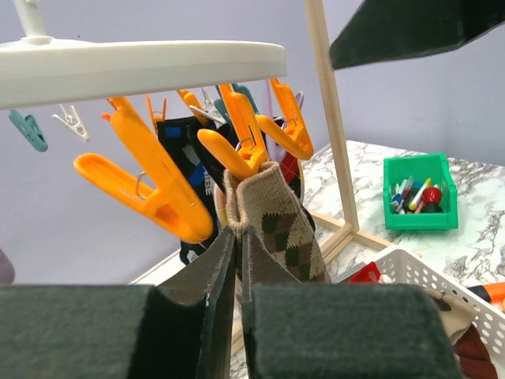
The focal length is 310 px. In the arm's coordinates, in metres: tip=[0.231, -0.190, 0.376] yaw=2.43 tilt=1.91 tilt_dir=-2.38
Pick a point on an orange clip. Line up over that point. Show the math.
Orange clip: pixel (237, 163)
Spot straight below the gripper: (241, 232)
Offset right in the image ≈ 0.007 m
Offset up in the image ≈ 0.017 m
Image right, in the arm's axes = (cos(yaw), sin(yaw)) = (cos(2.43), sin(2.43)) = (-0.757, 0.653)
Image up, in the arm's axes = (-sin(yaw), cos(yaw)) = (-0.653, -0.757)
Move = offset right * image right + offset up * image up = 0.007 * (-0.757, 0.653) + 0.017 * (-0.653, -0.757) = (-0.016, -0.008) m
New position = tip + move = (0.231, -0.190) + (-0.016, -0.008) = (0.215, -0.198) m
Length of the move = sqrt((-0.016)^2 + (-0.008)^2) = 0.018 m
Lined up already (within 0.02 m)? 0.018 < 0.02, so yes
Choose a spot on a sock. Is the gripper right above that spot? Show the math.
Sock: pixel (262, 203)
Spot straight below the gripper: (241, 232)
Offset right in the image ≈ 0.013 m
Offset up in the image ≈ 0.016 m
Image right, in the arm's axes = (cos(yaw), sin(yaw)) = (cos(2.43), sin(2.43)) = (-0.757, 0.653)
Image up, in the arm's axes = (-sin(yaw), cos(yaw)) = (-0.653, -0.757)
Move = offset right * image right + offset up * image up = 0.013 * (-0.757, 0.653) + 0.016 * (-0.653, -0.757) = (-0.020, -0.004) m
New position = tip + move = (0.231, -0.190) + (-0.020, -0.004) = (0.211, -0.194) m
Length of the move = sqrt((-0.020)^2 + (-0.004)^2) = 0.02040 m
Lined up (within 0.02 m)? 0.02040 >= 0.02, so no
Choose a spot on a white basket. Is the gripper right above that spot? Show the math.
White basket: pixel (398, 264)
Spot straight below the gripper: (241, 232)
Offset right in the image ≈ 0.154 m
Offset up in the image ≈ 0.242 m (measured in the arm's xy plane; from this camera angle, the point appears below the landing spot)
Image right, in the arm's axes = (cos(yaw), sin(yaw)) = (cos(2.43), sin(2.43)) = (-0.757, 0.653)
Image up, in the arm's axes = (-sin(yaw), cos(yaw)) = (-0.653, -0.757)
Move = offset right * image right + offset up * image up = 0.154 * (-0.757, 0.653) + 0.242 * (-0.653, -0.757) = (-0.275, -0.083) m
New position = tip + move = (0.231, -0.190) + (-0.275, -0.083) = (-0.044, -0.273) m
Length of the move = sqrt((-0.275)^2 + (-0.083)^2) = 0.287 m
Lined up (within 0.02 m)? 0.287 >= 0.02, so no
